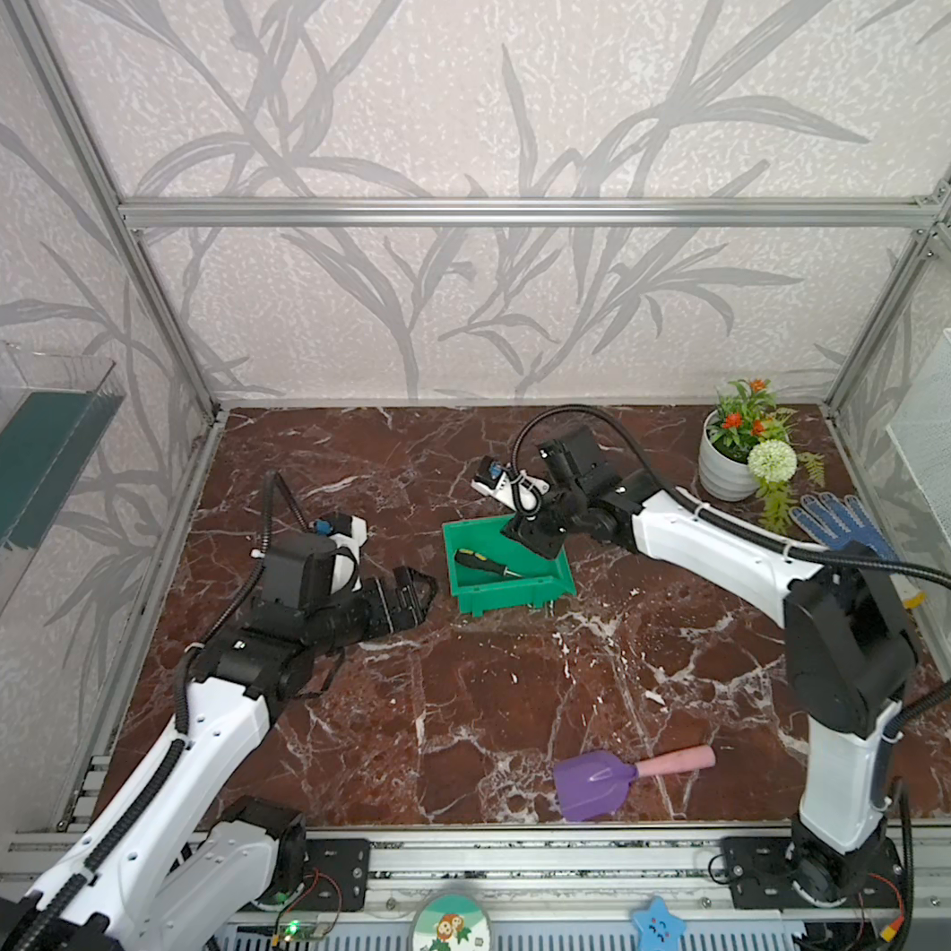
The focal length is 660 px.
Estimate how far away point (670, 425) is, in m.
1.214
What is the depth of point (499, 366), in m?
1.221
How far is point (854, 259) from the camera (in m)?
1.055
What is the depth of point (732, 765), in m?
0.835
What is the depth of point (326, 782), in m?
0.822
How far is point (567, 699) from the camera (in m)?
0.887
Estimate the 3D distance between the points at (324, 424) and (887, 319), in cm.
98.9
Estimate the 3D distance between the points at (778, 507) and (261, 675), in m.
0.747
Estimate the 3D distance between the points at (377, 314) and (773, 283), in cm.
66.4
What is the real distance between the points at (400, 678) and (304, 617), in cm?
33.5
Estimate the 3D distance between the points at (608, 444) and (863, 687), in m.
0.703
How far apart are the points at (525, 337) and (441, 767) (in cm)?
70.5
